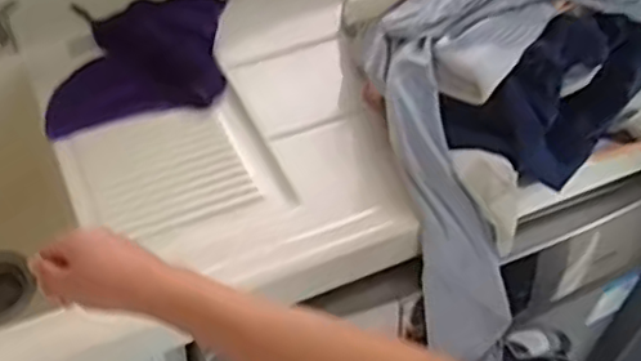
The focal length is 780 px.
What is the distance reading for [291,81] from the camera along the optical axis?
3.165 feet

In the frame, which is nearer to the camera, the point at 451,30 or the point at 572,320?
the point at 451,30

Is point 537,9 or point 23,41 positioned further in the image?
point 23,41

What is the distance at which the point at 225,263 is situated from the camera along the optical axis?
81.6cm

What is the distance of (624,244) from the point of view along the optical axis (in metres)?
1.024

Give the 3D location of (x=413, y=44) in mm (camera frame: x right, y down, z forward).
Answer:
(97, -144, 835)

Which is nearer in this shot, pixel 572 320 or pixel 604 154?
pixel 604 154

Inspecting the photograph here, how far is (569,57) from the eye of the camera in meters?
0.816

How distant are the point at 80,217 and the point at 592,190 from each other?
1.911 ft

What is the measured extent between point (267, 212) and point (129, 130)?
195 millimetres

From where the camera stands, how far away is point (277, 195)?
0.830 metres

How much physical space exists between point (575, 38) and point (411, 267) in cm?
28.6

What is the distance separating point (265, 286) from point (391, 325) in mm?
146

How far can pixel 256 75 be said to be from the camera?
94.9 cm

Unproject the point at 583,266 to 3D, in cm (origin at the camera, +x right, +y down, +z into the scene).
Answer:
(33.8, 10.9, 106.3)

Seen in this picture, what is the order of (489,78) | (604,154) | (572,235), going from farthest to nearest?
(572,235), (604,154), (489,78)

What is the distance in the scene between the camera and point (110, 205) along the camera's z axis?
2.808ft

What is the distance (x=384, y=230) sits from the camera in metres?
0.807

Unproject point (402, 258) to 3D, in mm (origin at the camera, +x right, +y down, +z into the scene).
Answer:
(81, 79, 817)

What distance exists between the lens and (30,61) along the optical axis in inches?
37.93

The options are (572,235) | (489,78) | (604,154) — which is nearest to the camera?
(489,78)

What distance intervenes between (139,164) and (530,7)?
460mm

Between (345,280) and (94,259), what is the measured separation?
1.083 feet
